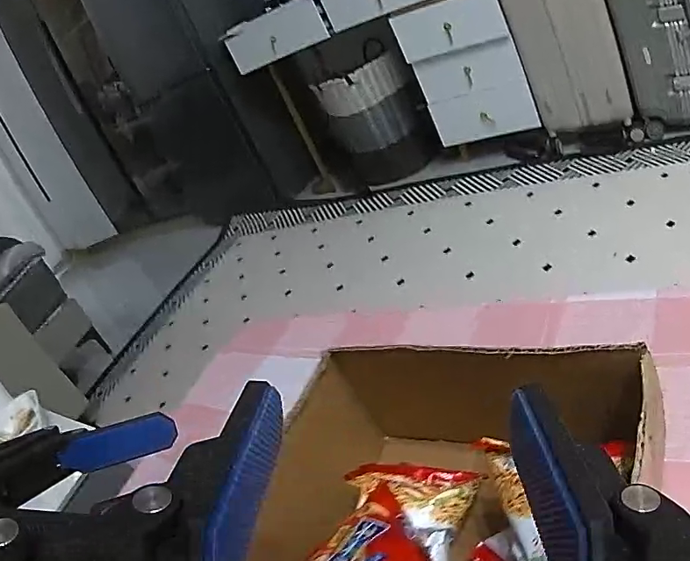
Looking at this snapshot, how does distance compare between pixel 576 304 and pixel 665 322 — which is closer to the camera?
pixel 665 322

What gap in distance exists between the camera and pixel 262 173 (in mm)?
2470

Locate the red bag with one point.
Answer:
[370, 560]

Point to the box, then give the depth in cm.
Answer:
(362, 401), 41.7 cm

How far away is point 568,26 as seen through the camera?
1581mm

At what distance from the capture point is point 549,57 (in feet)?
5.531

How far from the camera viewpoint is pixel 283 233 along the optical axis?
94.30 inches

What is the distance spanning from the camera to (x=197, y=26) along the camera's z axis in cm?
209.6

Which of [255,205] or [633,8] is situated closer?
[633,8]

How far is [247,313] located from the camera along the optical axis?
196.6 centimetres

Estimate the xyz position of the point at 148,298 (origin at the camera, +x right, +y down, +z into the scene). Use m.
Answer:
(-0.953, 0.090, 2.495)

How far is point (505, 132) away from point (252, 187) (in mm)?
1230

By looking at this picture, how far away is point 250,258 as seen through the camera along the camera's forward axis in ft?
7.605

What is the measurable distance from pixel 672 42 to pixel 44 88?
321.1cm

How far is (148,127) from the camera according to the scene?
8.565 ft

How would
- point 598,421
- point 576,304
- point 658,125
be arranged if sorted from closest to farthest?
point 598,421 < point 576,304 < point 658,125

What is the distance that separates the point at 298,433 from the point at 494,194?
1663 millimetres

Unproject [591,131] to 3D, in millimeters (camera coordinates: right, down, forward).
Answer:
(908, -553, 1796)

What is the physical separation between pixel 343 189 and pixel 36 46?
2030 millimetres
